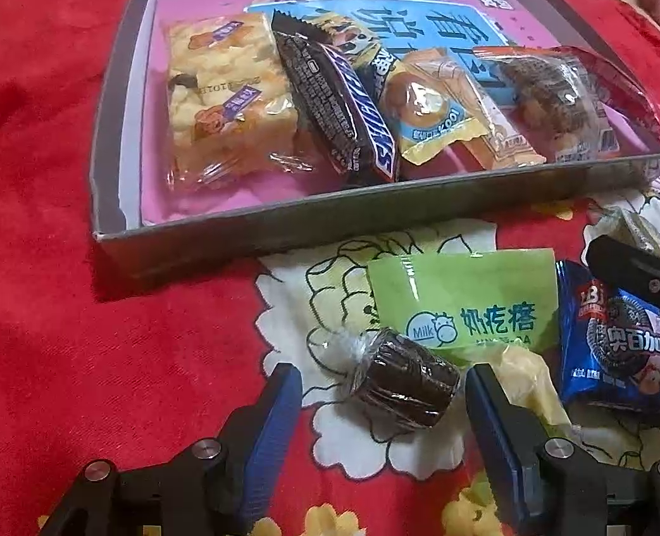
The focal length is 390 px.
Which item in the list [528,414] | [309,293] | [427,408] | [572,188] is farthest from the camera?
[572,188]

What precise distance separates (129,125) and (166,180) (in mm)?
34

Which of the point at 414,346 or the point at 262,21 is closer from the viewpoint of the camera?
the point at 414,346

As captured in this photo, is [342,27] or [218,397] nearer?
[218,397]

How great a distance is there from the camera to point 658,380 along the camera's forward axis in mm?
112

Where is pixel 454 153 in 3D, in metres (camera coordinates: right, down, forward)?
(0.050, -0.048, 0.150)

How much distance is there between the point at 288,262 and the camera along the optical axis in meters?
0.134

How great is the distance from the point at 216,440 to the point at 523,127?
0.195 m

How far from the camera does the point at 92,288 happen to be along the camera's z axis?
12.3cm

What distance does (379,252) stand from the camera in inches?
5.58

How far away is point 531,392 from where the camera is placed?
4.25 inches

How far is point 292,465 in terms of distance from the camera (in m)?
0.109

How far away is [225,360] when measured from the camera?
120 millimetres

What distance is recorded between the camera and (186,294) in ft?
0.412

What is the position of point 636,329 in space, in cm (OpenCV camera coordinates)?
(12.4, 2.6, 12.2)

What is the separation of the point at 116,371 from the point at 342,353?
76mm

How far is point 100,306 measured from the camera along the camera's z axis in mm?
120

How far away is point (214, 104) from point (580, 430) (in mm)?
182

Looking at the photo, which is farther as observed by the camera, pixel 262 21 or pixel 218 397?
pixel 262 21

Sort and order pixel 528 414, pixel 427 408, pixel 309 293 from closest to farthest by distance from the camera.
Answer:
pixel 528 414, pixel 427 408, pixel 309 293

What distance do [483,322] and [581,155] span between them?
100mm

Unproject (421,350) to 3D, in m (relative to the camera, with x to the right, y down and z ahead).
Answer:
(0.027, 0.025, 0.113)

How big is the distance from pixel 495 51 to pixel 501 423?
182 mm
